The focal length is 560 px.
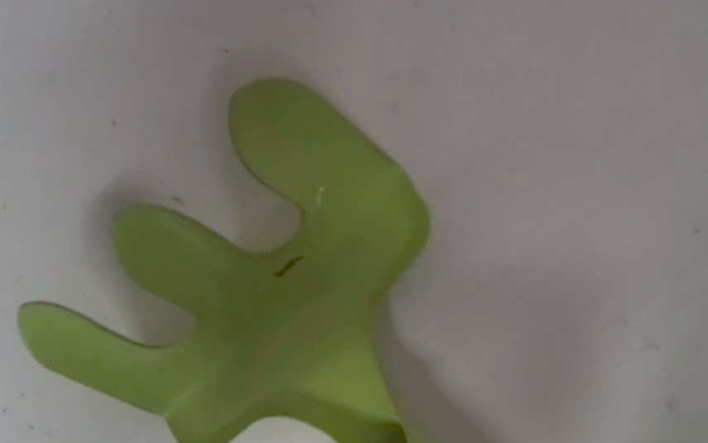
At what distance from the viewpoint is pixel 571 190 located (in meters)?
0.109

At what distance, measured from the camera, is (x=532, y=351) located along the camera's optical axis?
11.3cm

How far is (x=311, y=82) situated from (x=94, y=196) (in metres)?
0.051

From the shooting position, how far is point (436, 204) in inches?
4.42

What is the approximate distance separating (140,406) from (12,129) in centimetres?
6.0

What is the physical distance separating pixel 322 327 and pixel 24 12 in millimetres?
83

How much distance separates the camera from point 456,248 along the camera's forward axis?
11.3cm

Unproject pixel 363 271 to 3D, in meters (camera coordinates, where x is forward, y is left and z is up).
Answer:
(0.111, -0.002, -0.010)

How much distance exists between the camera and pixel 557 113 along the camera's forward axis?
0.109 m

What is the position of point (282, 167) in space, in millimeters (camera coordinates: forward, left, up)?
(113, 14, 9)

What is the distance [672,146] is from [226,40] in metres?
0.086

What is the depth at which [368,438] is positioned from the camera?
0.112 m

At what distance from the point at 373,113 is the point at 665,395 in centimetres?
8.0

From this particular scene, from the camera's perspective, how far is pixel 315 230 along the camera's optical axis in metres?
0.113

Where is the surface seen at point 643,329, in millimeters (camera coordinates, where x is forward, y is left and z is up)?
(110, -58, -21)

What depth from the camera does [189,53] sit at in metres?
0.116

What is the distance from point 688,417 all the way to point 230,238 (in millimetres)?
101

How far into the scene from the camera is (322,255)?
0.113 meters
